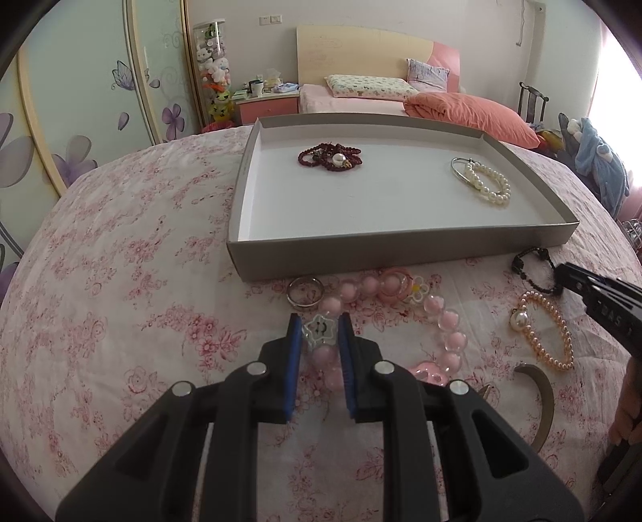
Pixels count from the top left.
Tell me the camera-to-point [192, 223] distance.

It's roughly 0.183 meters from the lens.

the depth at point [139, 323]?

Somewhere near 0.125 meters.

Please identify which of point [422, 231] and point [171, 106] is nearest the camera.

Point [422, 231], I think.

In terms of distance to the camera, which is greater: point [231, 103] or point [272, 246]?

I think point [231, 103].

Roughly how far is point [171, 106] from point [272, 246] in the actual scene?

Roughly 1.807 meters.

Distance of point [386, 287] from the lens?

I'd say 0.143 meters.

